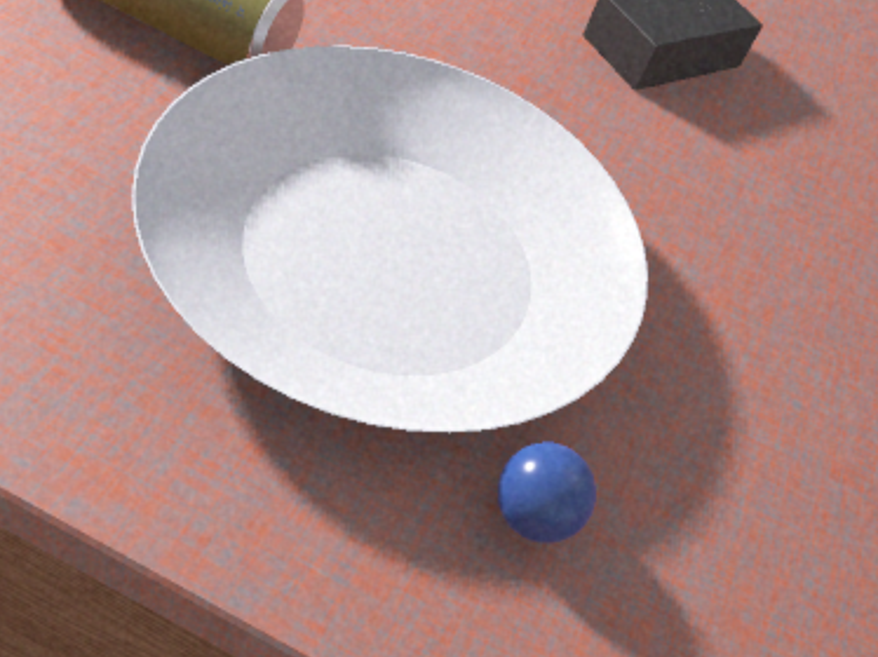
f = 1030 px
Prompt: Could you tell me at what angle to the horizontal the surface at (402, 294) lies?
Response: roughly 0 degrees

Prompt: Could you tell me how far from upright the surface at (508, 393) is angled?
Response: roughly 59 degrees

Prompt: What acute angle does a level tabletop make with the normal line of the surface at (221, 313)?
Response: roughly 59 degrees

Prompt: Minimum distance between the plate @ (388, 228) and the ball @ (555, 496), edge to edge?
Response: roughly 1cm

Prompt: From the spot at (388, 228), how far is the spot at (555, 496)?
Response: roughly 18cm

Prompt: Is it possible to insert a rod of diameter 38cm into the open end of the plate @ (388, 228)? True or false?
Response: false

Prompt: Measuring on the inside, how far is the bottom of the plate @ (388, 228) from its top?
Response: roughly 3cm

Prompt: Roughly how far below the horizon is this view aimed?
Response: roughly 49 degrees

